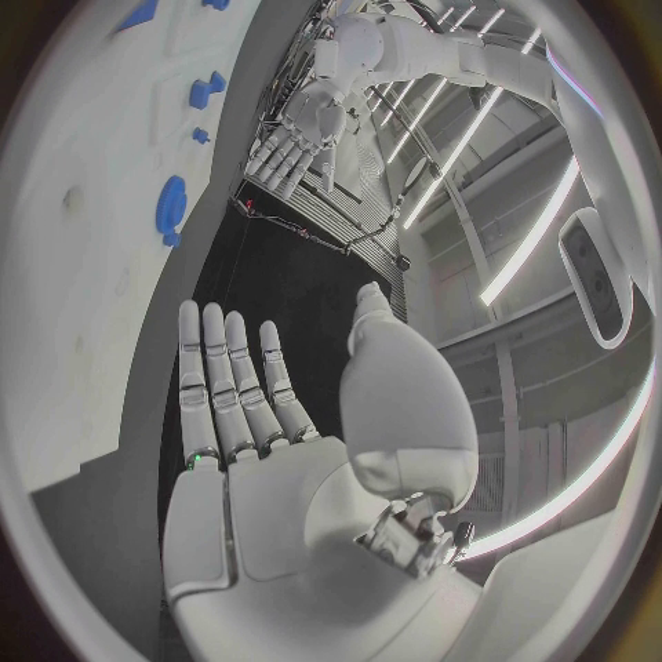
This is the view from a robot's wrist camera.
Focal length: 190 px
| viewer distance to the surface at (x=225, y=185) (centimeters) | 48.3 |
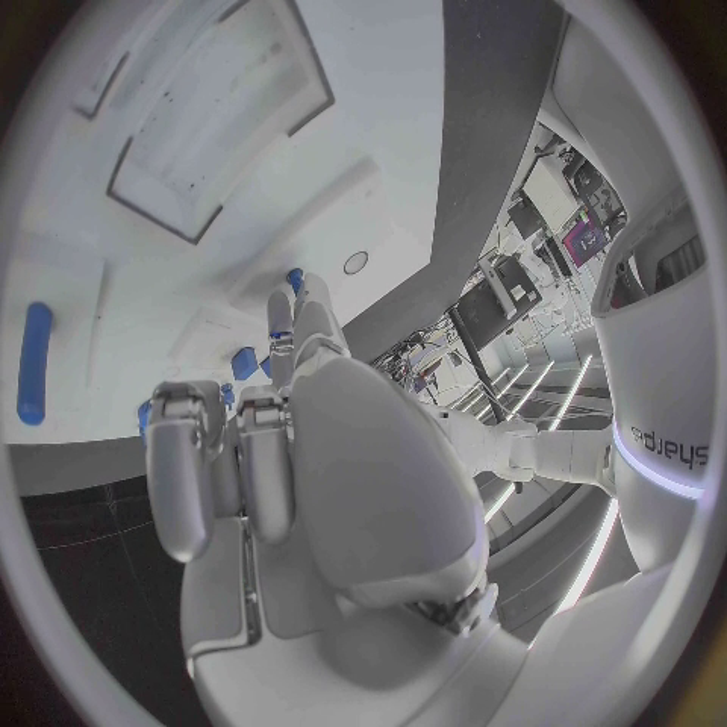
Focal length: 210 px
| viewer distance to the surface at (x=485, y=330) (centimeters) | 122.0 |
